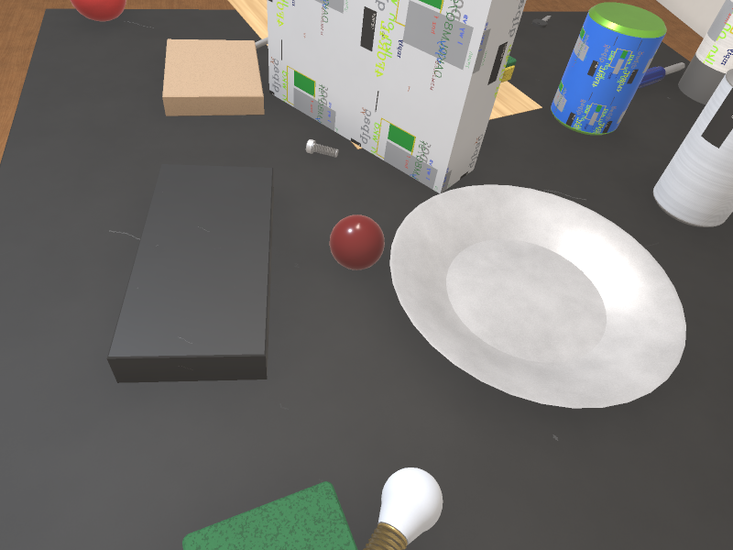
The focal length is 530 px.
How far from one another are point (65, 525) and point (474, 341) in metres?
0.248

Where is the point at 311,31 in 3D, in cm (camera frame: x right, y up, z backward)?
(-4.9, 21.4, -46.6)

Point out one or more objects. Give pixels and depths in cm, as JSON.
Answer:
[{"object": "bulb", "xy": [406, 509], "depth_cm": 25.1}, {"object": "can", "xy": [607, 67], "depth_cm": 50.9}, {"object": "ball", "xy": [356, 242], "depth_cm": 36.3}, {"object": "plate", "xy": [538, 296], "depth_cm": 38.8}]

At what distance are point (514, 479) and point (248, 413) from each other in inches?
6.08

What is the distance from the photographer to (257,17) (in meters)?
0.671

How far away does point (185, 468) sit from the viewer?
0.280 m

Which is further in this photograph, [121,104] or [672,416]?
[121,104]

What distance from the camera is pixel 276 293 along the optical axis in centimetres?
36.8

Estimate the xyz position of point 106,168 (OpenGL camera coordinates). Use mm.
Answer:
(-215, 89, -440)

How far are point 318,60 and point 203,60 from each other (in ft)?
0.453

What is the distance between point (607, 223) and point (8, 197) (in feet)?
1.530

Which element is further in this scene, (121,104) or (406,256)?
(121,104)

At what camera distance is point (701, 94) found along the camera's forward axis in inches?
25.22

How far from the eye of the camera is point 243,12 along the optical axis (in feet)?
2.224

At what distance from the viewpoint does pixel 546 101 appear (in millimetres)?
605

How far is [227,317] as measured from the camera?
317mm

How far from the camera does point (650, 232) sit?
46.1 centimetres

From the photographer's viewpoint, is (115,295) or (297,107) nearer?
(115,295)
